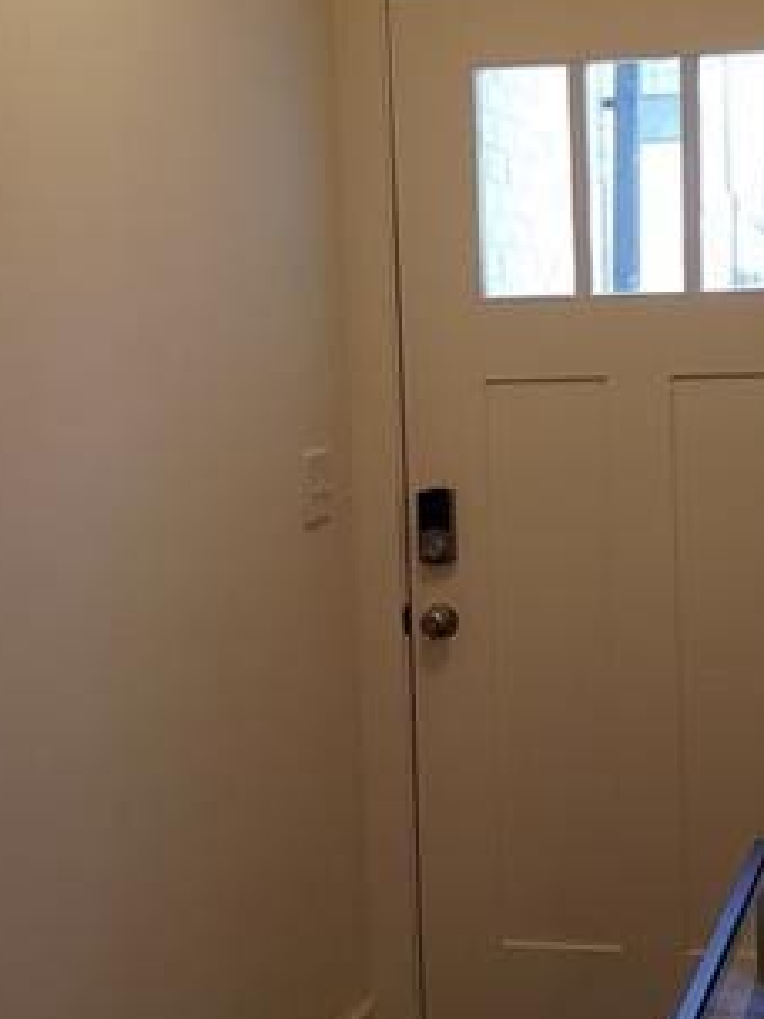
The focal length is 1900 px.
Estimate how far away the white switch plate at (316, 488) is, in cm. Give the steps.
Endpoints: (318, 444), (318, 531)
Physical size ≈ 15.7 cm
Apparent size = 531 − 444 = 87 px
Depth = focal length × physical size ÷ apparent size = 1900 × 15.7 ÷ 87 = 342.9 cm
